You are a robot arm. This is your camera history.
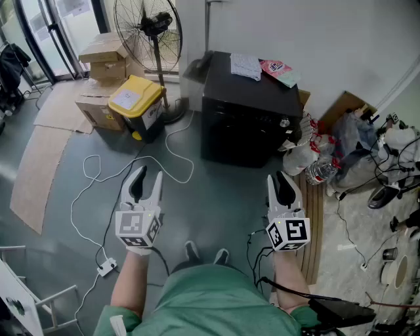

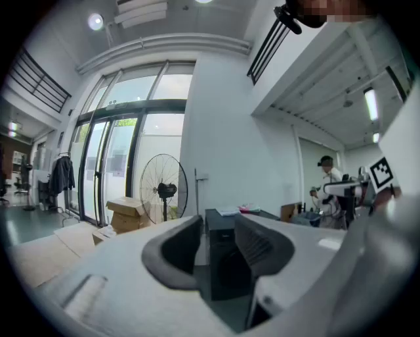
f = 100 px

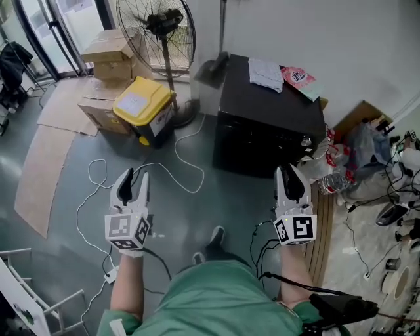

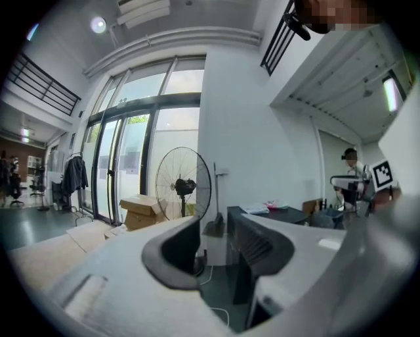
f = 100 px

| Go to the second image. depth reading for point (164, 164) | 1.48 m |
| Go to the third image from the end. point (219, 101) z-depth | 1.56 m |
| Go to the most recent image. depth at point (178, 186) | 0.89 m |
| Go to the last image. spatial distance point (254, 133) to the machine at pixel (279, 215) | 1.09 m |
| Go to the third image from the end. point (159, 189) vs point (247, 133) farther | point (247, 133) |
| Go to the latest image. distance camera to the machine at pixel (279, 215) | 0.62 m |
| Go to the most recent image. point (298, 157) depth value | 1.33 m |
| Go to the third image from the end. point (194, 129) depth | 1.42 m |
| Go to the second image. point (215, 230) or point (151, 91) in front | point (215, 230) |
